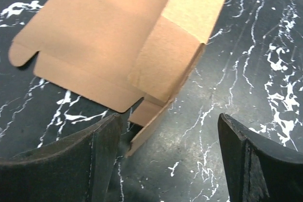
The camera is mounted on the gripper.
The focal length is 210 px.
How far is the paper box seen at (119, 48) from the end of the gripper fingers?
The paper box seen at (119, 48) sits 145 millimetres from the gripper's fingertips.

